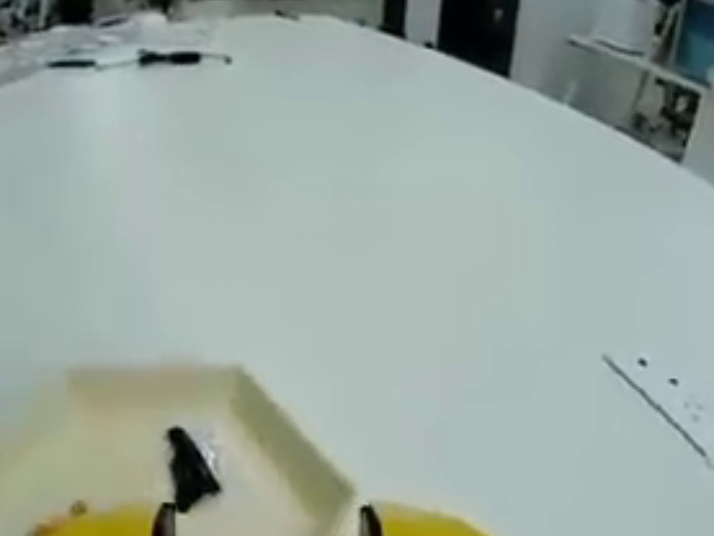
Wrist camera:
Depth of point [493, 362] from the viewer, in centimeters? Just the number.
40.8
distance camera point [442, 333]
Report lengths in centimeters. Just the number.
42.9
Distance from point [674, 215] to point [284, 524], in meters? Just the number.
0.689
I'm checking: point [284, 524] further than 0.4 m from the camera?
No.
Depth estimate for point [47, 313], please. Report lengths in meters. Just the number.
0.387
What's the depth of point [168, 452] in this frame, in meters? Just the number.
0.297
